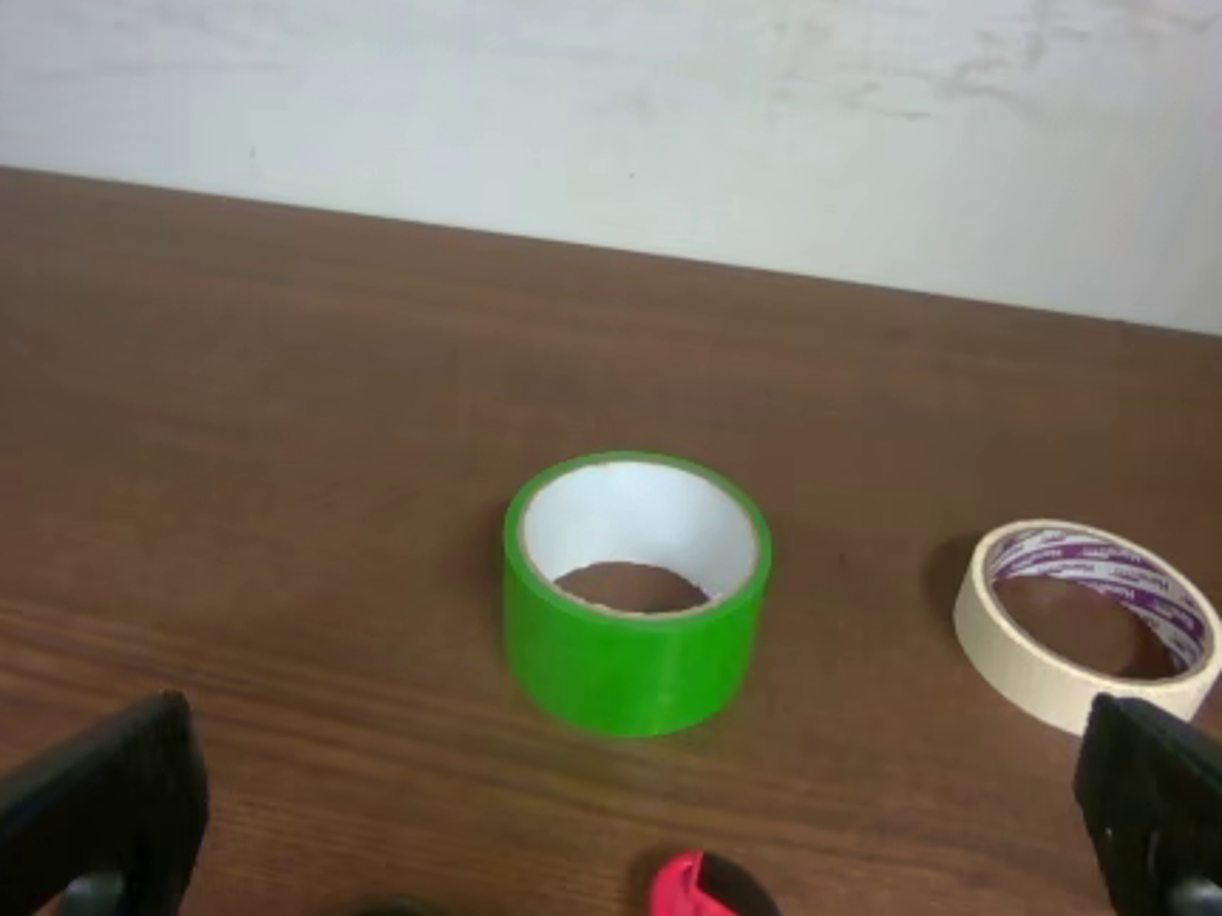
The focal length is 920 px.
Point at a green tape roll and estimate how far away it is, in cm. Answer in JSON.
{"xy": [630, 673], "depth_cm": 28.2}
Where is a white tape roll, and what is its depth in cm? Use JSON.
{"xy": [1050, 548], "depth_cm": 37.4}
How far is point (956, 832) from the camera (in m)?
0.28
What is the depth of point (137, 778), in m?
0.08
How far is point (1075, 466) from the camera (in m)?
0.46
